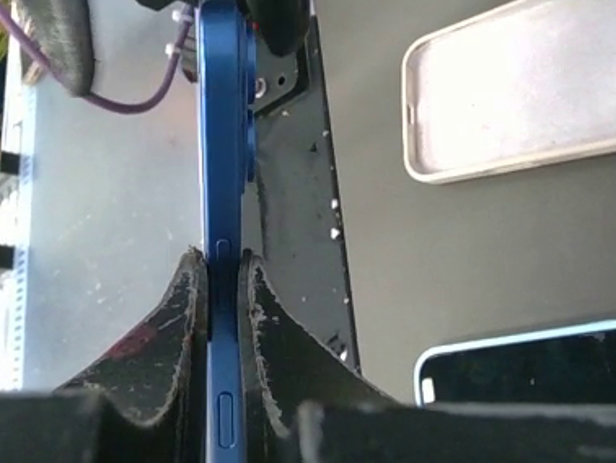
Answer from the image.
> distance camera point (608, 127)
About 26.3 centimeters.
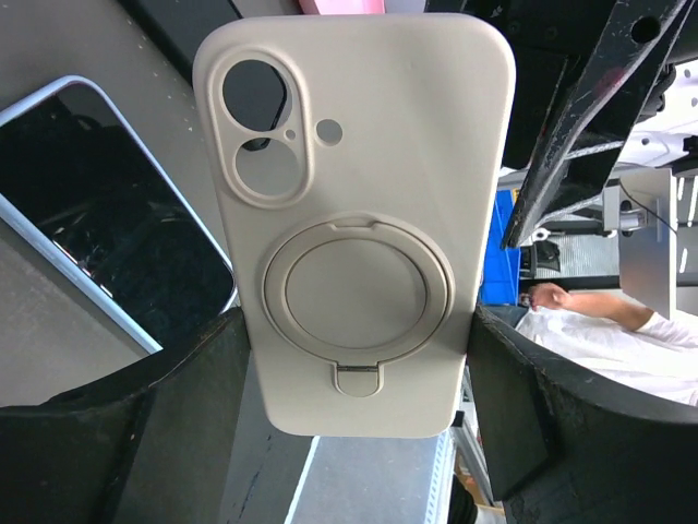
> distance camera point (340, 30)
About 9.1 centimeters.
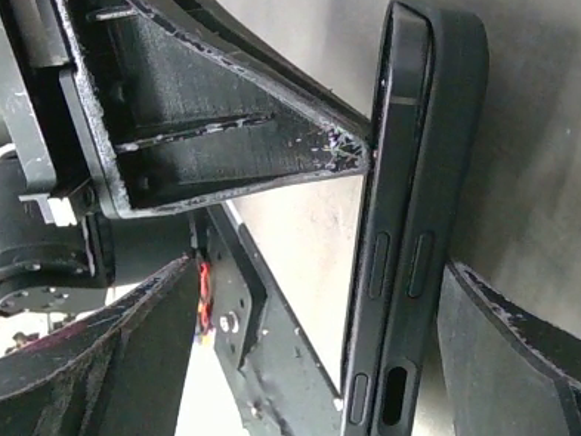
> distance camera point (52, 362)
About 8.5 centimeters.
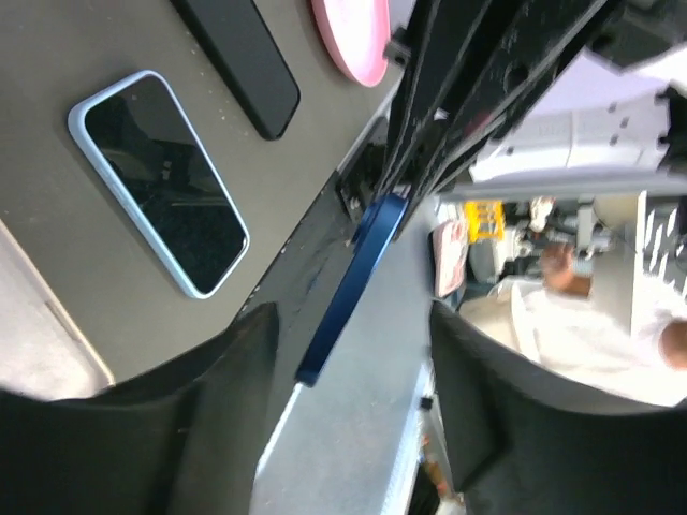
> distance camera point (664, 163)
About 42.9 centimeters.
